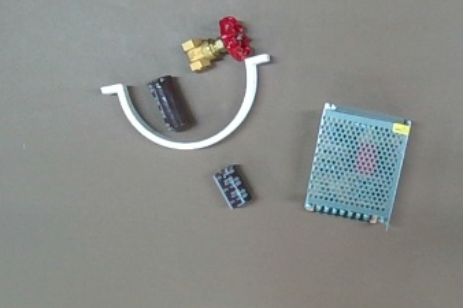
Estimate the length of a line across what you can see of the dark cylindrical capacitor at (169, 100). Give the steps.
True size ~ 6.4 cm
Edge pixels: (159, 79), (183, 129)
Size in pixels = sqrt((183 - 159)**2 + (129 - 79)**2) = 55 px
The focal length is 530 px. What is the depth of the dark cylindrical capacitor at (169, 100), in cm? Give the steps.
Distance from the camera = focal length * true size / size in pixels = 530 * 6.4 / 55 = 61.7 cm
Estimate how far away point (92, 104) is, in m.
0.641
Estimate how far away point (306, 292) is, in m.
0.664
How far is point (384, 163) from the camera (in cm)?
60.6
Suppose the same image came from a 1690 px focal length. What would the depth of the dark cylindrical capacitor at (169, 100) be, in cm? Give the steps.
Distance from the camera = focal length * true size / size in pixels = 1690 * 6.4 / 55 = 196.7 cm
